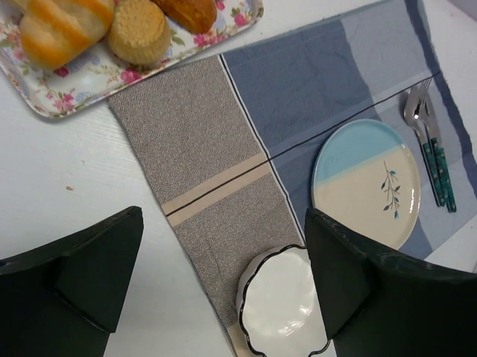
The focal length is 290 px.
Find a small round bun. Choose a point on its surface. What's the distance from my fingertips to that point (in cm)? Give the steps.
Where the fingertips would meet: at (222, 214), depth ≈ 14.9 cm
Small round bun: at (139, 31), depth ≈ 29.0 cm
Forward = object depth − fingertip depth = 29.0 − 14.9 = 14.1 cm
Right of the fingertips ≈ -8.8 cm
Down from the fingertips ≈ -16.6 cm
Distance = √(forward² + right² + down²) = √(14.1² + (-8.8)² + (-16.6)²) = 23.5 cm
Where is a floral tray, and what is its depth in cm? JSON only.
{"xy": [52, 97], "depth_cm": 29.3}
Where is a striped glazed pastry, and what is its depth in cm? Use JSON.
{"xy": [63, 26], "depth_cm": 25.0}
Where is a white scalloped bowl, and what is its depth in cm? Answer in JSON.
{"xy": [287, 305], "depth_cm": 37.6}
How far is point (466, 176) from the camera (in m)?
0.532
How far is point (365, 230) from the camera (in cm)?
43.0
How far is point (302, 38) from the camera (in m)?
0.411
